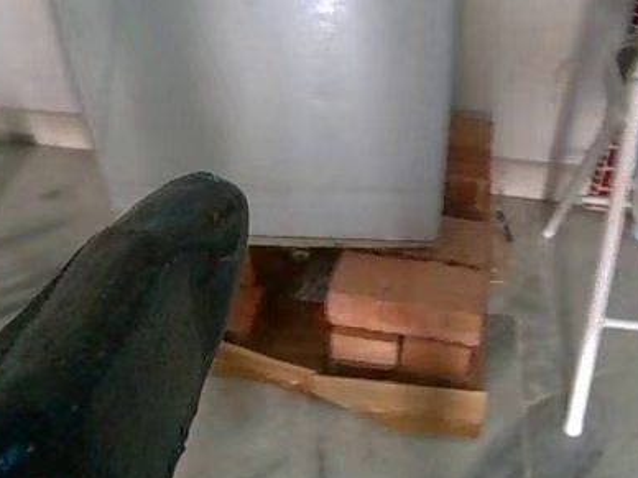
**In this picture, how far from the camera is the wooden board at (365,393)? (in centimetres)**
92.6 cm

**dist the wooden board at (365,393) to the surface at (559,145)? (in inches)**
23.8 in

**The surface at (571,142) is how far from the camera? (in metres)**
1.181 m

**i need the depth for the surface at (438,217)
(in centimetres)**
87.1 cm

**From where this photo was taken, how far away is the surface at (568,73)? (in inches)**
43.0 in

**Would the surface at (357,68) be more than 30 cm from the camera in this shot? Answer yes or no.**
Yes

